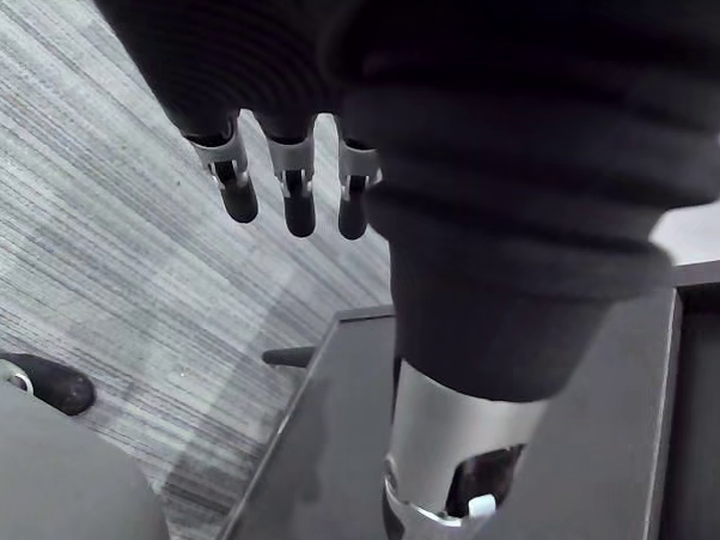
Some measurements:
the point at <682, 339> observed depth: 18.5 cm
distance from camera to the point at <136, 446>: 55.8 cm
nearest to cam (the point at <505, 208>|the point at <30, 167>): the point at <505, 208>
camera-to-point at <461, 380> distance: 6.2 cm
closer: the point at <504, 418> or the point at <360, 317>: the point at <504, 418>
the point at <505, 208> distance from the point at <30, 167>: 68.1 cm
